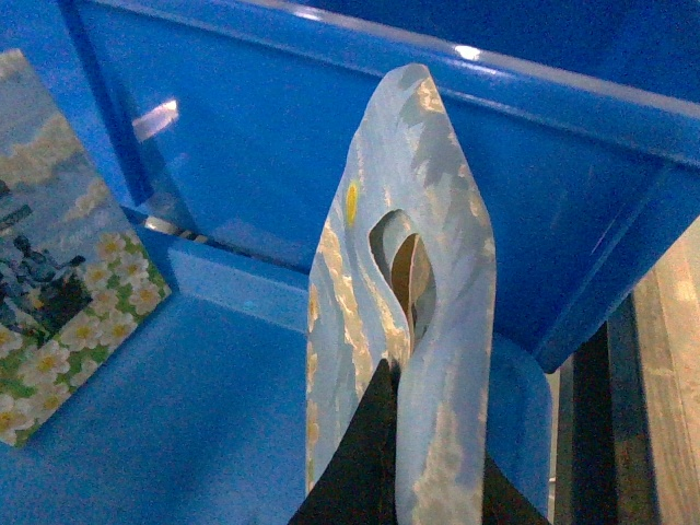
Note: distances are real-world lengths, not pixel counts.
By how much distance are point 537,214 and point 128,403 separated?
23.7 centimetres

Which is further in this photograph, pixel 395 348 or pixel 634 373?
pixel 634 373

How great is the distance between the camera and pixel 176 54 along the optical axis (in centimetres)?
21.5

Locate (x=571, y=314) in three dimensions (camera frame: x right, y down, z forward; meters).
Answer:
(0.115, 0.024, 0.234)

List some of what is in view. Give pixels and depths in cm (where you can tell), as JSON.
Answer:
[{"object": "tray", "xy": [218, 436], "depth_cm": 23.4}, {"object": "flower gift bag", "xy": [422, 273]}]

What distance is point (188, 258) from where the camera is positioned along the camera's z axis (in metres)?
0.29

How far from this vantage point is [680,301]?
281 mm

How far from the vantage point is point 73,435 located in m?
0.23

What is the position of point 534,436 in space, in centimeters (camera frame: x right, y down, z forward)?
(8.8, 8.4, 21.8)

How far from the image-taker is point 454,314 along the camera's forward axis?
0.07m

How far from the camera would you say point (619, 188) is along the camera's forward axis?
0.17 metres

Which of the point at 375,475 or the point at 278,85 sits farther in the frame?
the point at 278,85

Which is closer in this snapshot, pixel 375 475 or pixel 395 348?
pixel 375 475

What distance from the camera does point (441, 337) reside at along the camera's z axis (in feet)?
0.22

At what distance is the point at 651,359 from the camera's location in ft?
0.80

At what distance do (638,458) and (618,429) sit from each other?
0.77 inches

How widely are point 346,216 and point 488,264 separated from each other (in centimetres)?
7.0

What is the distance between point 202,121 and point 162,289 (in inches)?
4.52
